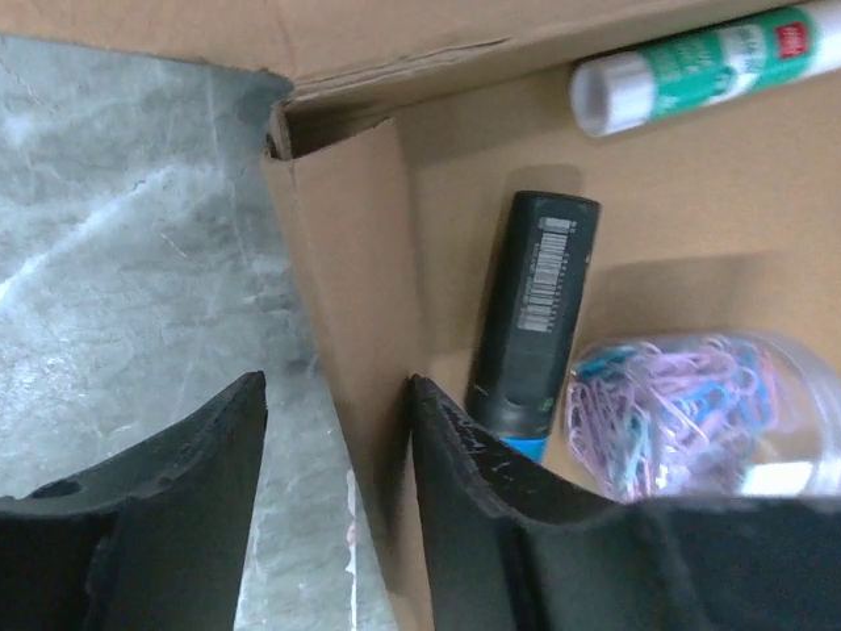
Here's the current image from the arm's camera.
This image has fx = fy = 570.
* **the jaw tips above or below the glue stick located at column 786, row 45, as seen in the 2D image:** below
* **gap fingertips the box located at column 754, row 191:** 5.9 inches
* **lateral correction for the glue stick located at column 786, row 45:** right
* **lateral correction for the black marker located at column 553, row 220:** right
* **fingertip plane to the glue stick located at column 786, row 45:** 2.7 inches
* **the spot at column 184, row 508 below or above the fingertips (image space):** below
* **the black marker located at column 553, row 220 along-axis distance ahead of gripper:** 1.6 inches
